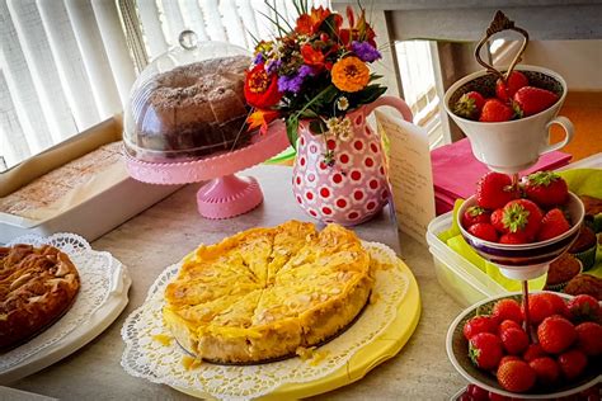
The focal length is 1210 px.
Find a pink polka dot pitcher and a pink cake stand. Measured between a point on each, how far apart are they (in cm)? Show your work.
Pink polka dot pitcher: pixel (343, 169), depth ≈ 175.8 cm
Pink cake stand: pixel (217, 174), depth ≈ 186.9 cm
Gap in the image plane ≈ 19.1 cm
Depth gap = 186.9 − 175.8 = 11.1 cm
Straight-line distance = √(gap in the image plane² + depth gap²) = √(19.1² + 11.1²) = 22.1 cm
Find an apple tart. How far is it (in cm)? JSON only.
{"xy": [267, 292], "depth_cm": 163.5}
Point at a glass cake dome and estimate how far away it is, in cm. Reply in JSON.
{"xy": [188, 103], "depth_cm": 190.1}
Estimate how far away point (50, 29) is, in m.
2.541
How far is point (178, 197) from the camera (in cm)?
211.4
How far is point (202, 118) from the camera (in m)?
1.885
